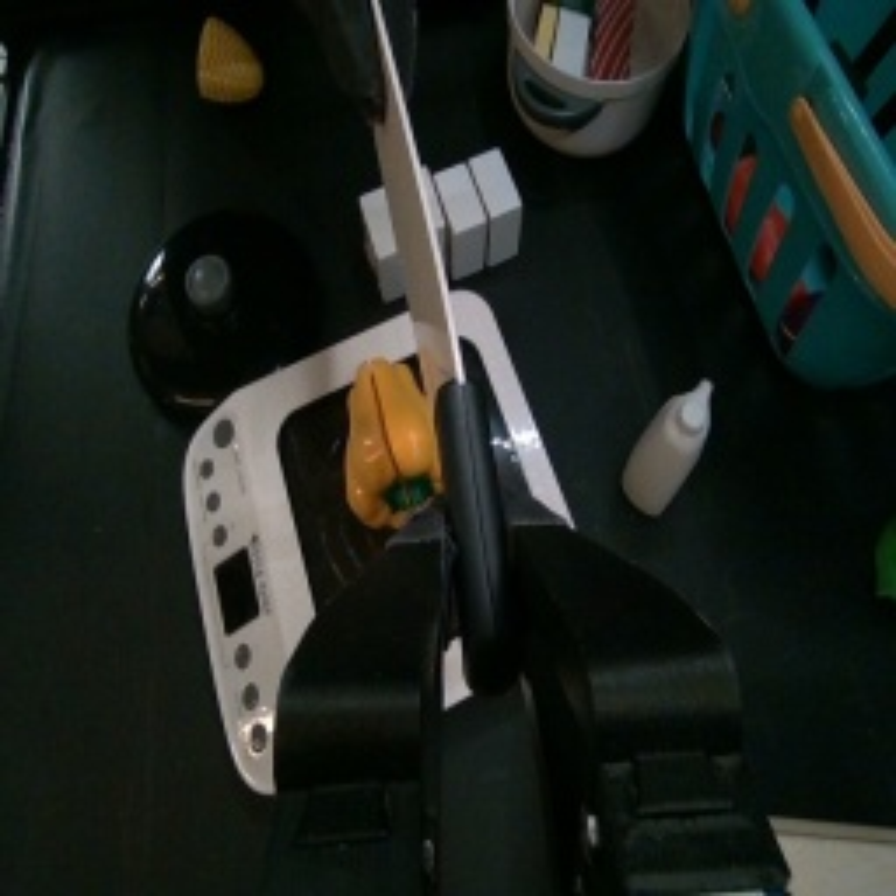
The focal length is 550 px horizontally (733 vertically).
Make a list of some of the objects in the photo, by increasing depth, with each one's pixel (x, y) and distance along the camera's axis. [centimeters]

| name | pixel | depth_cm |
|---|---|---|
| yellow bell pepper | [393, 463] | 23.8 |
| teal plastic basket | [789, 103] | 24.1 |
| green object | [404, 495] | 24.6 |
| white squeeze bottle | [673, 439] | 25.8 |
| black pot lid | [232, 299] | 31.9 |
| white rectangular block | [379, 243] | 32.1 |
| white rectangular block | [463, 208] | 32.6 |
| white rectangular block | [491, 176] | 33.2 |
| white bucket | [579, 117] | 34.4 |
| white rectangular block | [572, 26] | 35.3 |
| red striped object | [603, 68] | 35.6 |

